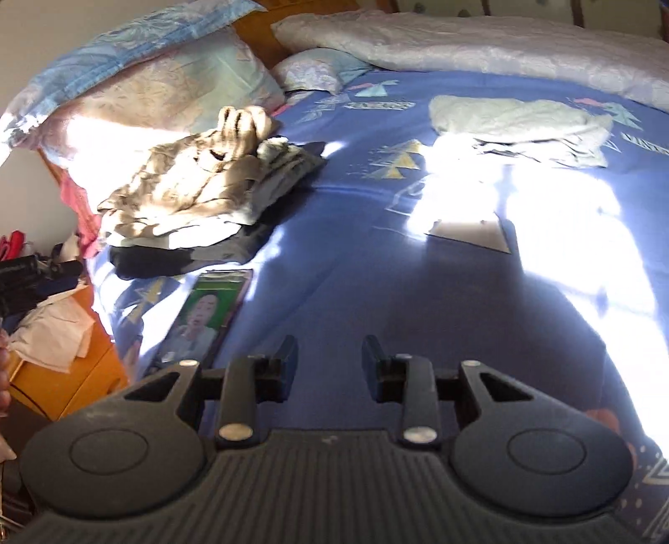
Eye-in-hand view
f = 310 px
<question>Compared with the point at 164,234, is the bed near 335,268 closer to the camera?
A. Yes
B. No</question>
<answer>A. Yes</answer>
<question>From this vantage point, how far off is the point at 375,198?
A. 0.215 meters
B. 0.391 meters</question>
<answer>B. 0.391 meters</answer>
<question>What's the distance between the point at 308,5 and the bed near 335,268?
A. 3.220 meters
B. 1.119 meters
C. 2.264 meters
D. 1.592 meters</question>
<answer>D. 1.592 meters</answer>
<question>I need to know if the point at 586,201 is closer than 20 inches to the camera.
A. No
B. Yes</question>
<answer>B. Yes</answer>
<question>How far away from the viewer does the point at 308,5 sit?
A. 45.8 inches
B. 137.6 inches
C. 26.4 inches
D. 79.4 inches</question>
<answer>A. 45.8 inches</answer>
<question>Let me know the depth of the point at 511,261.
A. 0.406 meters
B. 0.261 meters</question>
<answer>B. 0.261 meters</answer>
